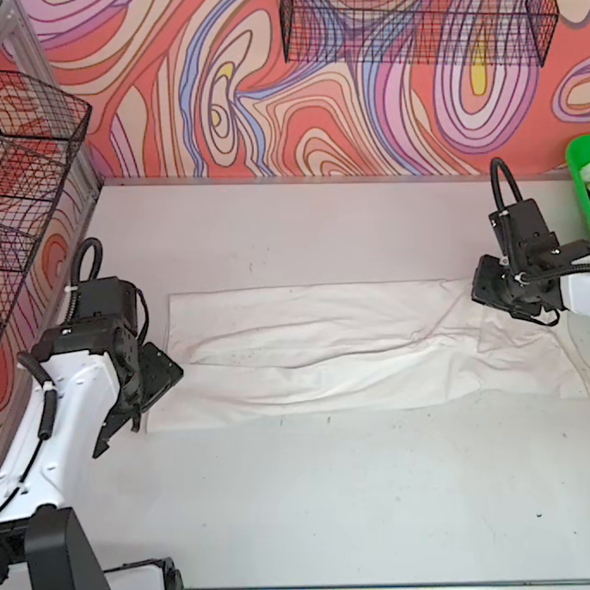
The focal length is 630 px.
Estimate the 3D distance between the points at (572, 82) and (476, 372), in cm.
55.8
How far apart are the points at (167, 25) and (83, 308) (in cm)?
55.6
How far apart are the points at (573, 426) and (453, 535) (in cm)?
24.3
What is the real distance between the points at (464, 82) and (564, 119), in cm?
21.4
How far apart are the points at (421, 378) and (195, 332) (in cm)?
36.5
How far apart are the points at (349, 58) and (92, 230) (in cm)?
57.3
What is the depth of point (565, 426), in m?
0.925
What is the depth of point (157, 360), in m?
0.803
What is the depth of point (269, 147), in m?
1.224
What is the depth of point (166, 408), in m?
0.920
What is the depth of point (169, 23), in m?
1.031
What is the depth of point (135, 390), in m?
0.715
